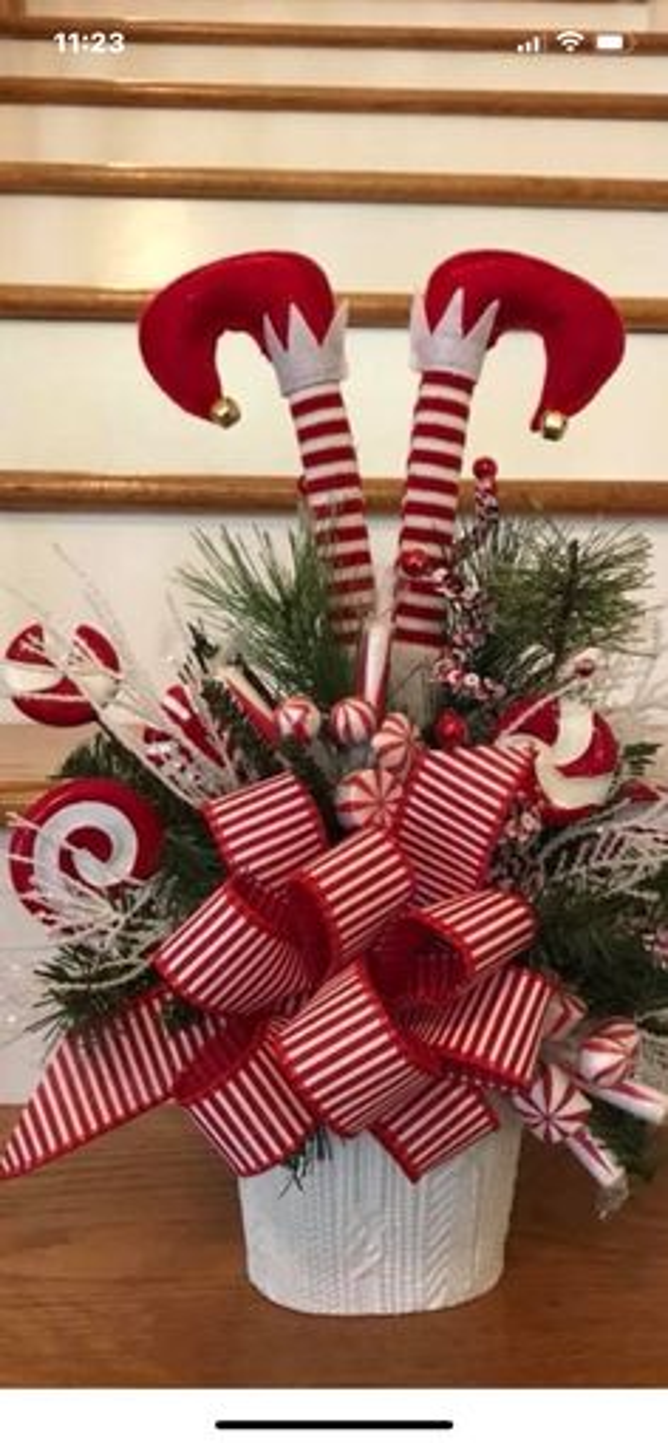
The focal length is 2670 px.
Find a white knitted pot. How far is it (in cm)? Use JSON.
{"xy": [380, 1229], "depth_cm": 163.7}
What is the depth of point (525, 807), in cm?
157.5
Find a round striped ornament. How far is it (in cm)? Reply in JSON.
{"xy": [553, 1104], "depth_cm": 159.3}
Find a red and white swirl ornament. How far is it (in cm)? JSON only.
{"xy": [83, 844], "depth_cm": 159.8}
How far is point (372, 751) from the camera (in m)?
1.588
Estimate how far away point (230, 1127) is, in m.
1.574
